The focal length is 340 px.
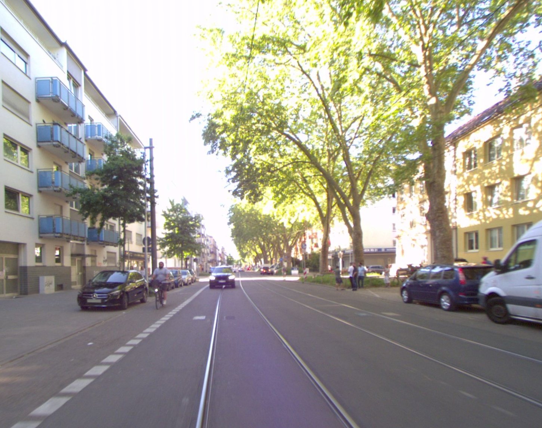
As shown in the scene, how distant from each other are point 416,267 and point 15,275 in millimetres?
35437

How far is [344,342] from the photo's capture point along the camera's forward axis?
742 cm

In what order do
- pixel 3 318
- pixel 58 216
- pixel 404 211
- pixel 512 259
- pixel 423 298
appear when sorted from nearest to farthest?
pixel 512 259 < pixel 3 318 < pixel 423 298 < pixel 58 216 < pixel 404 211

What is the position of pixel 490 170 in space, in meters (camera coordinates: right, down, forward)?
(16.80, -3.01, 30.57)

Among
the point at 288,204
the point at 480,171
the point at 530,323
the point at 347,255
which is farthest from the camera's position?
the point at 347,255

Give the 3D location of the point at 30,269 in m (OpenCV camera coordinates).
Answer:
(-13.82, 3.08, 17.44)

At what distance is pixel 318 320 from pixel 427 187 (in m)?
11.0

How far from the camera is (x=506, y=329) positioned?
9.20m

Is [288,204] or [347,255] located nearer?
[288,204]

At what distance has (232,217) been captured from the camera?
60998 millimetres

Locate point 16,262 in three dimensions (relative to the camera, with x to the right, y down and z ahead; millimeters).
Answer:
(-14348, 2605, 17097)

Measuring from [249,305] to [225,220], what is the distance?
2069 inches

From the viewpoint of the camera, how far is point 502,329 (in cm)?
927

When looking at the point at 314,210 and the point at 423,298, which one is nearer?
the point at 423,298

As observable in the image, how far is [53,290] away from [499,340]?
852 inches

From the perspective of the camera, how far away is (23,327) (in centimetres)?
859

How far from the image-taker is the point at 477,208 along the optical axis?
3235 centimetres

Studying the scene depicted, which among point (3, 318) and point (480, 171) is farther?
point (480, 171)

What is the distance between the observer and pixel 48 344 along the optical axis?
22.1 ft

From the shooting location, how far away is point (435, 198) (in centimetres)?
1722

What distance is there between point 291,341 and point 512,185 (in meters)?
27.1

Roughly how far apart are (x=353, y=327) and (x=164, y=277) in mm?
7878

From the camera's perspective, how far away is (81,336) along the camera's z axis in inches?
307
